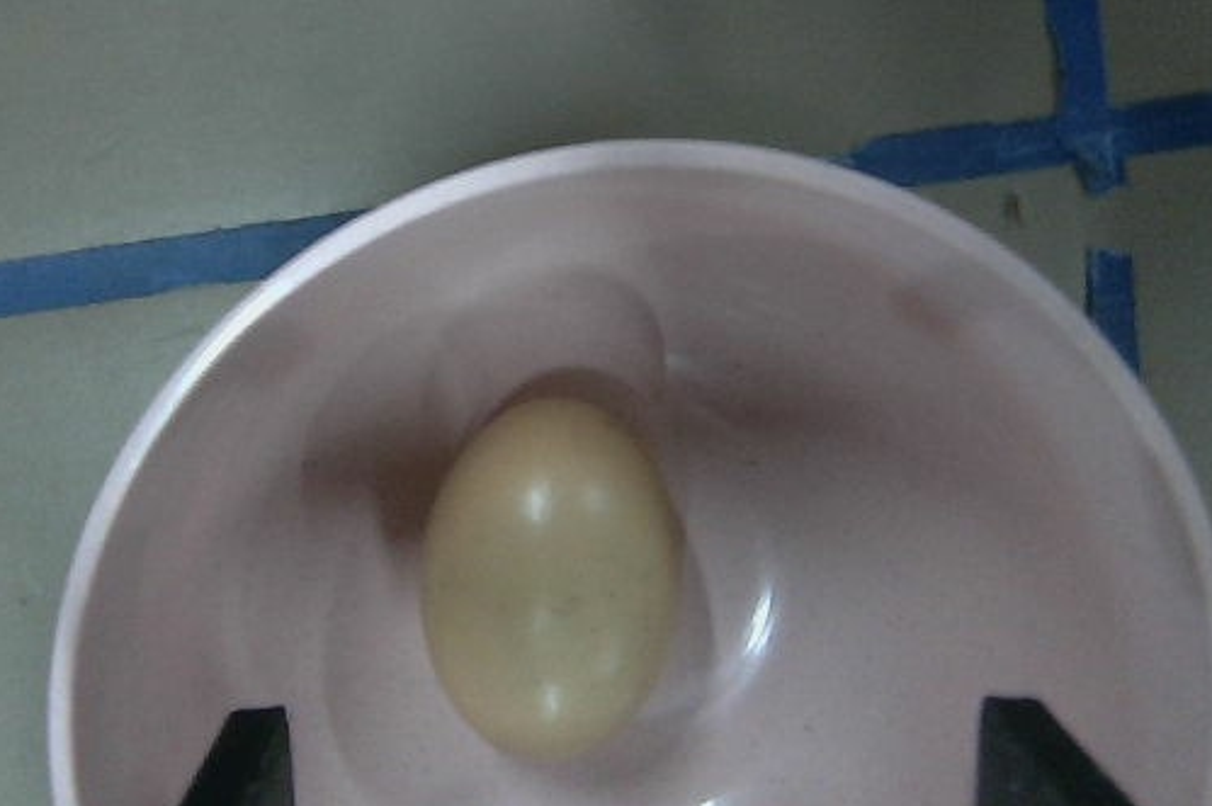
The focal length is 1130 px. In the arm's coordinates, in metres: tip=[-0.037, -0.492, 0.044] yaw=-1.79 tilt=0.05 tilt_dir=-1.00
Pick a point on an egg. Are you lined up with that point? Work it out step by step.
Egg: pixel (557, 532)
Going straight down, the gripper lands at: (617, 697)
Error right in the image ≈ -0.009 m
Error up in the image ≈ 0.026 m
Image right, in the arm's axes = (cos(yaw), sin(yaw)) = (cos(-1.79), sin(-1.79)) = (-0.217, -0.976)
Image up, in the arm's axes = (-sin(yaw), cos(yaw)) = (0.976, -0.217)
Move = error right × image right + error up × image up = -0.009 × (-0.217, -0.976) + 0.026 × (0.976, -0.217) = (0.027, 0.003) m
Goal = tip + move = (-0.037, -0.492) + (0.027, 0.003) = (-0.010, -0.489) m
Length of the move = √(0.027² + 0.003²) = 0.027 m
Lined up (within 0.02 m)? 0.027 ≥ 0.02, so no
